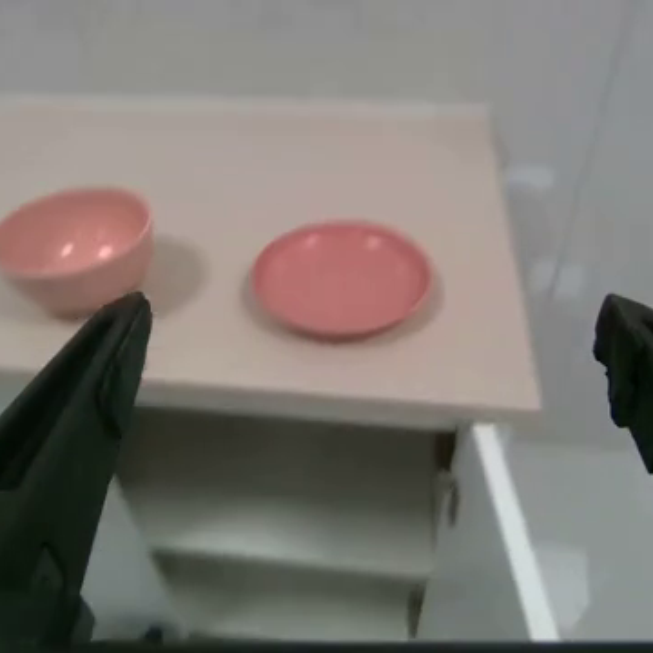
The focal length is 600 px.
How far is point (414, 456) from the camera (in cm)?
84.6
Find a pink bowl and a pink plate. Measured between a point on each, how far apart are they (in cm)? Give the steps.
Pink bowl: at (71, 243), depth ≈ 59.8 cm
Pink plate: at (341, 274), depth ≈ 59.5 cm
Difference in the image plane ≈ 27.4 cm
Depth difference = 59.8 − 59.5 = 0.3 cm
Total distance = √(difference in the image plane² + depth difference²) = √(27.4² + 0.3²) = 27.4 cm
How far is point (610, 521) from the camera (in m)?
1.195
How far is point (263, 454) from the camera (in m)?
0.861
